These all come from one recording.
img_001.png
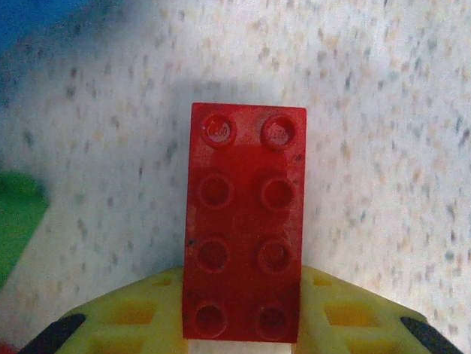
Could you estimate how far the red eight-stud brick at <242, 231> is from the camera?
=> About 7.6 centimetres from the camera.
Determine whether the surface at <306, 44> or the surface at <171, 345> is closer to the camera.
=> The closer one is the surface at <171, 345>.
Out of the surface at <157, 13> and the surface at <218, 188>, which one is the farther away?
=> Probably the surface at <157, 13>.
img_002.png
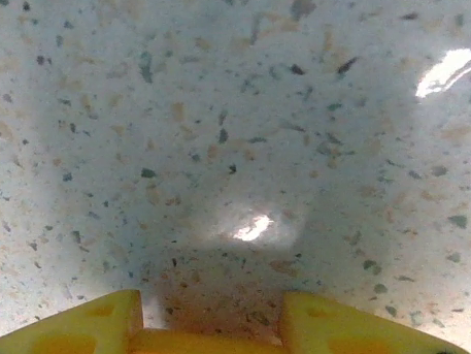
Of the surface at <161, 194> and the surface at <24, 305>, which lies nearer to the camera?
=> Looks like the surface at <161, 194>.
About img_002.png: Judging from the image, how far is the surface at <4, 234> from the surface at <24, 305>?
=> Around 2.3 centimetres, point to point.
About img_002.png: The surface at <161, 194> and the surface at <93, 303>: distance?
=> Around 2.7 centimetres, point to point.
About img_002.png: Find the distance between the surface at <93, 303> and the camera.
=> Approximately 8.1 centimetres.
